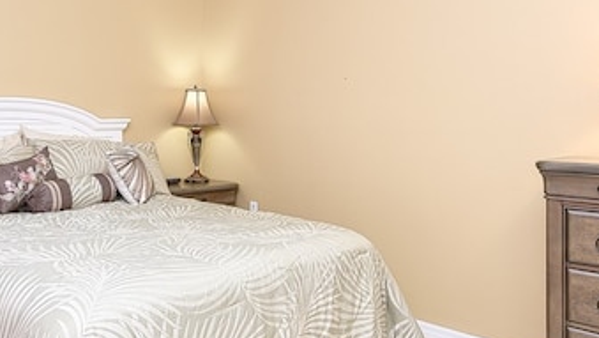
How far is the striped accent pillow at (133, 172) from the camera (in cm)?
322.7
